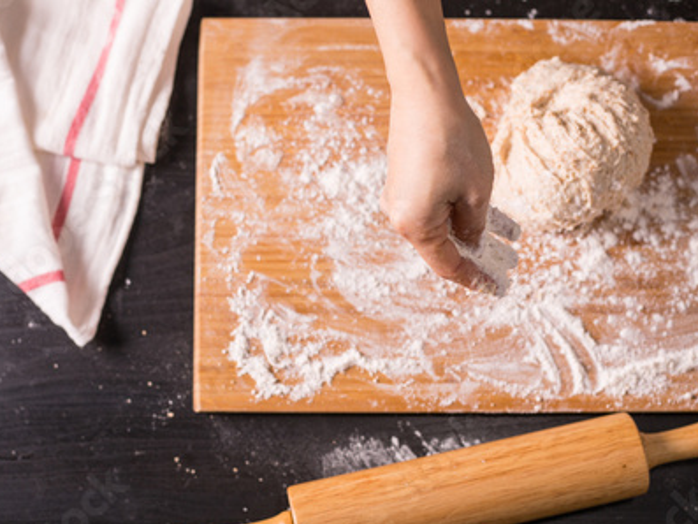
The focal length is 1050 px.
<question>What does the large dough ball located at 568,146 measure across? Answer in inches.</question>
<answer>5</answer>
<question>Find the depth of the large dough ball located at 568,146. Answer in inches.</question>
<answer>31</answer>
